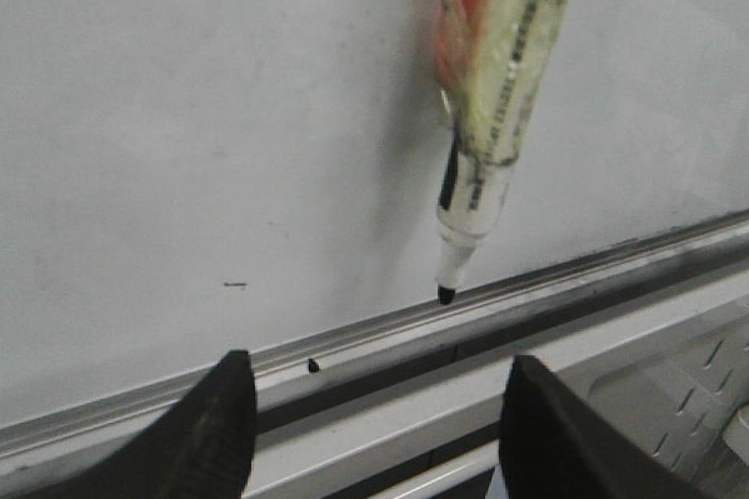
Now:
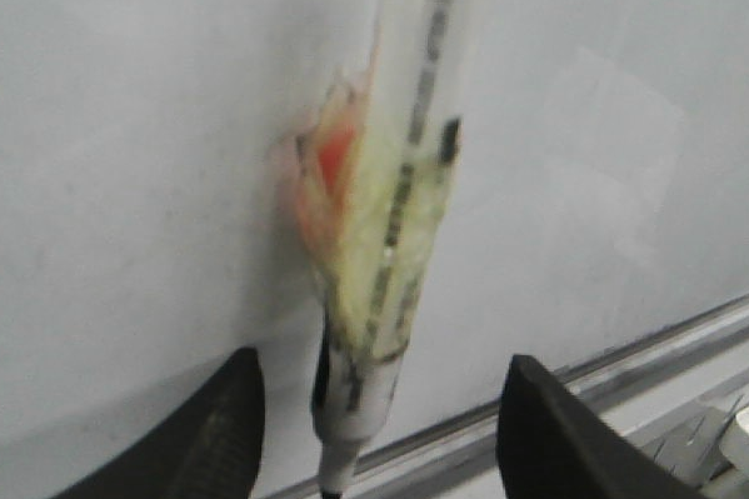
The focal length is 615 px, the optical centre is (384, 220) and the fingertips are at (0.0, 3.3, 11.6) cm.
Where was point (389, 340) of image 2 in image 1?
[507, 147]
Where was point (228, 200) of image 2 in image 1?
[383, 38]
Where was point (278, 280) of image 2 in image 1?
[413, 114]
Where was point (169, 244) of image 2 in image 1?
[341, 70]
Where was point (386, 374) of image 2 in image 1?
[502, 177]
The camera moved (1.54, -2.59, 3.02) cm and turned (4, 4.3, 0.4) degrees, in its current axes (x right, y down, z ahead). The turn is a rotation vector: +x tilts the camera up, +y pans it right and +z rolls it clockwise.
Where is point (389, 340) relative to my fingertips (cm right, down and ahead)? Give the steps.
Match in image 1: (507, 147)
Lens distortion: small
Corrected for the turn = (507, 147) rotated by (-4, -4.3, -0.4) degrees = (459, 190)
Shift in y = 190 - 340 = -150 px
Pixels from centre = 190 - 220 = -30 px
Depth = (focal length * move down - pixels from centre * move ahead) / shift = (615 * (-2.59) - (-30) * 3.02) / (-150) = (-1592.85 - (-90.6)) / (-150) = -1502.25 / (-150) = 10.0 cm
Right of the camera = (x - centre x) * depth / focal length = (389 - 384) * 10.0 / 615 = 0.1 cm
Down from the camera = (y - centre y) * depth / focal length = (340 - 220) * 10.0 / 615 = 2.0 cm
From the fingertips = (right, down, depth) - fingertips = (0.1, 2.0, 10.0) - (0.0, 3.3, 11.6) = (0.1, -1.3, -1.6) cm
Between the fingers? no
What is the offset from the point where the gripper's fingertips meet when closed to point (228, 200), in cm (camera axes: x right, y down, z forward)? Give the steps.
Match in image 1: (383, 38)
Lens distortion: small
Corrected for the turn = (383, 38) rotated by (-4, -4.3, -0.4) degrees = (336, 84)
Shift in y = 84 - 200 = -116 px
Pixels from centre = 84 - 220 = -136 px
Depth = (focal length * move down - pixels from centre * move ahead) / shift = (615 * (-2.59) - (-136) * 3.02) / (-116) = (-1592.85 - (-410.72)) / (-116) = -1182.13 / (-116) = 10.2 cm
Right of the camera = (x - centre x) * depth / focal length = (228 - 384) * 10.2 / 615 = -2.6 cm
Down from the camera = (y - centre y) * depth / focal length = (200 - 220) * 10.2 / 615 = -0.3 cm
From the fingertips = (right, down, depth) - fingertips = (-2.6, -0.3, 10.2) - (0.0, 3.3, 11.6) = (-2.6, -3.6, -1.4) cm
Between the fingers? no
